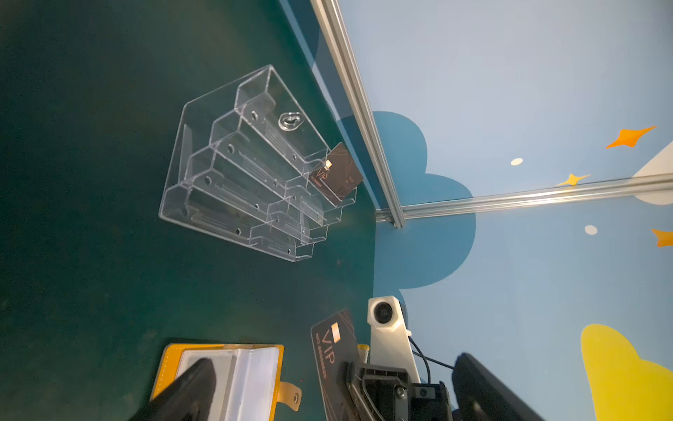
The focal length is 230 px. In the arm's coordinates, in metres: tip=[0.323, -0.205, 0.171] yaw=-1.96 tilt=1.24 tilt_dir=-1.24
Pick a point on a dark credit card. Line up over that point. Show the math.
Dark credit card: pixel (337, 177)
Spot straight below the gripper: (112, 340)
Gap right in the image ≈ 0.167 m
Gap up in the image ≈ 0.159 m
Image right, in the arm's axes = (cos(yaw), sin(yaw)) = (cos(-1.96), sin(-1.96)) = (-0.379, -0.925)
Image up, in the arm's axes = (-sin(yaw), cos(yaw)) = (0.925, -0.379)
Move = gap right * image right + gap up * image up = 0.167 * (-0.379, -0.925) + 0.159 * (0.925, -0.379) = (0.084, -0.215) m
New position = tip + move = (0.323, -0.205) + (0.084, -0.215) = (0.407, -0.420) m
Length of the move = sqrt(0.084^2 + (-0.215)^2) = 0.231 m
Lined up already (within 0.02 m)? 0.231 >= 0.02, so no
